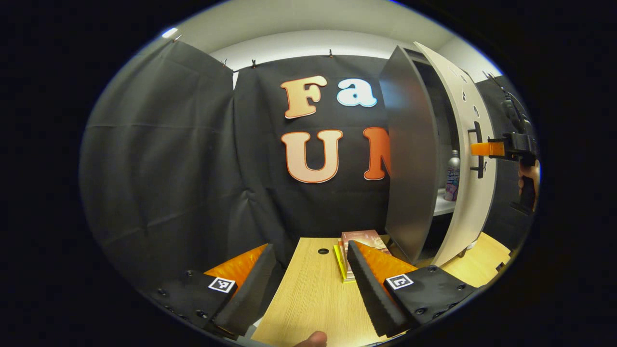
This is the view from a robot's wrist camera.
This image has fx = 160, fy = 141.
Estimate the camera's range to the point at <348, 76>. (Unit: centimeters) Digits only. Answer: 74.9
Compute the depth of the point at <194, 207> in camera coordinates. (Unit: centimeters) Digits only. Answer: 49.9
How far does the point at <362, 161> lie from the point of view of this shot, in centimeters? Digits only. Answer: 77.7
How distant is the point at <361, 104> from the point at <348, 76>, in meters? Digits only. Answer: 0.241
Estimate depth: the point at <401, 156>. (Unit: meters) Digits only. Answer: 0.510
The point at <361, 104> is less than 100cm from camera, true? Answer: Yes.
